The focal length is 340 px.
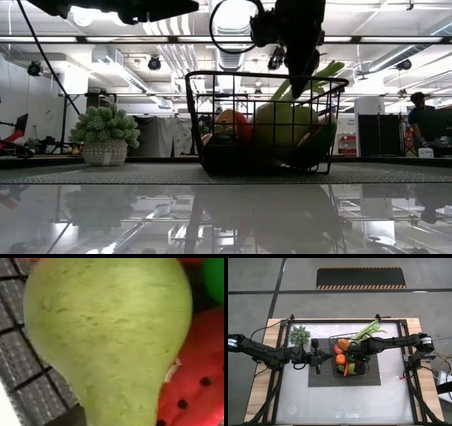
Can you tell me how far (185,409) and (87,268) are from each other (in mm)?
72

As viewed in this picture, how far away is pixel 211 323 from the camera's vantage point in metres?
0.17

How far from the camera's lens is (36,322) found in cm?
13.7

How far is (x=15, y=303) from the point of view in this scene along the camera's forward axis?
0.24 meters

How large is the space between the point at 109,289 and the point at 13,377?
0.14 metres

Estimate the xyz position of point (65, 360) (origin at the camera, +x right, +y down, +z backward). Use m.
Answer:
(-0.017, 0.007, -0.136)

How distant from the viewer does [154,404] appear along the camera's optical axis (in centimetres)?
13.7

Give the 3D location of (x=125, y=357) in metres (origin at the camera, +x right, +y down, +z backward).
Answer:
(0.005, 0.006, -0.130)

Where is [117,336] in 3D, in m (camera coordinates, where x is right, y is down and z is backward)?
(0.003, -0.002, -0.130)

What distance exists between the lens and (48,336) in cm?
13.6

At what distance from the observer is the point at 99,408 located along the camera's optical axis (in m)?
0.13

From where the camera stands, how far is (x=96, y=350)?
0.429ft

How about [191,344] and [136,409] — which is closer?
[136,409]

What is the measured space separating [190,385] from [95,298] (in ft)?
0.20

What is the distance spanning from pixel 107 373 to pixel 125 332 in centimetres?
1.7

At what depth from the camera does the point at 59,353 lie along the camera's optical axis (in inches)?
5.35

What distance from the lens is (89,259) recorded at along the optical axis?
0.13 meters

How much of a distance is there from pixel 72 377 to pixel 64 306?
28 millimetres

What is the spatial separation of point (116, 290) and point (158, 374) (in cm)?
3.7
